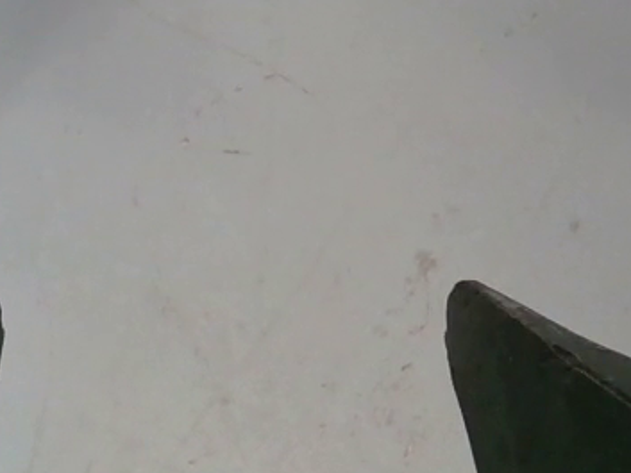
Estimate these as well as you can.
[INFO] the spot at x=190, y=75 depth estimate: 449 millimetres
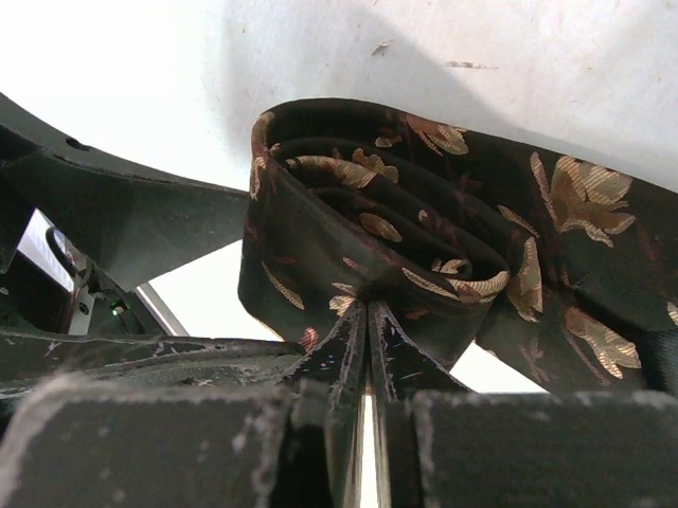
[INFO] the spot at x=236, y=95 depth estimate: 213 millimetres
